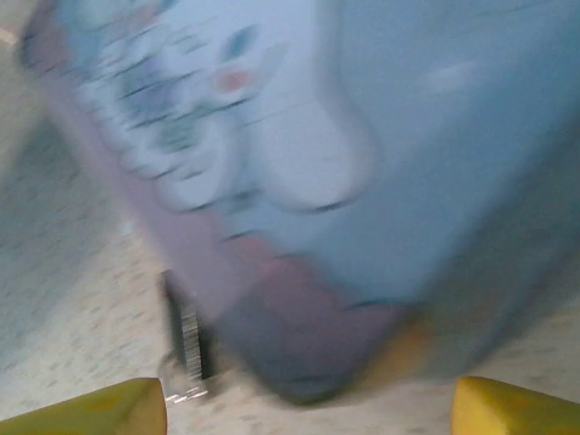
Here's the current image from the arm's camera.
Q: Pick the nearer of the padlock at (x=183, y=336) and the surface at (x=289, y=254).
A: The nearer one is the surface at (x=289, y=254).
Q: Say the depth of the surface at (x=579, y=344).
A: 5 in.
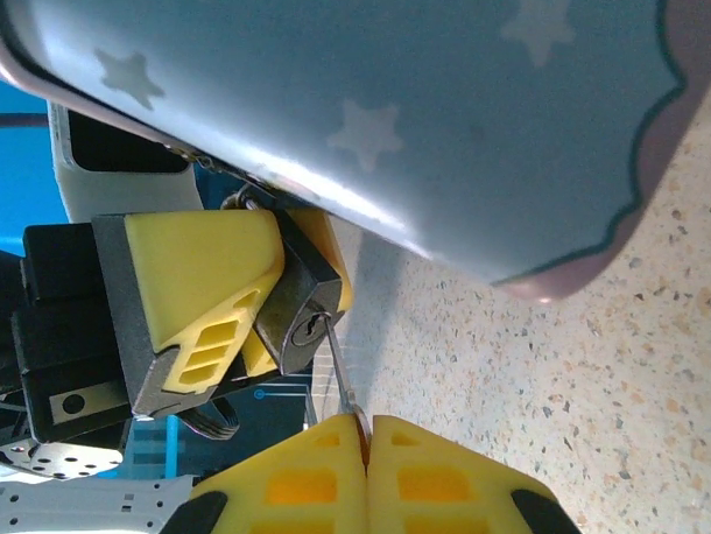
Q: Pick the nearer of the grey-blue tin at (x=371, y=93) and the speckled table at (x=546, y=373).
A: The nearer one is the grey-blue tin.
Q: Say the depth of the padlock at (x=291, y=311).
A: 4 in.
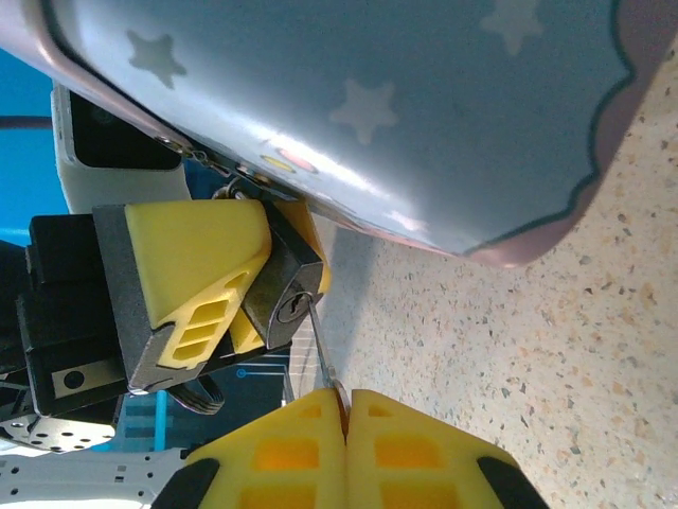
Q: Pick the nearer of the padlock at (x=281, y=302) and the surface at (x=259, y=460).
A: The nearer one is the surface at (x=259, y=460).
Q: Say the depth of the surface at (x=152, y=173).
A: 7 in.
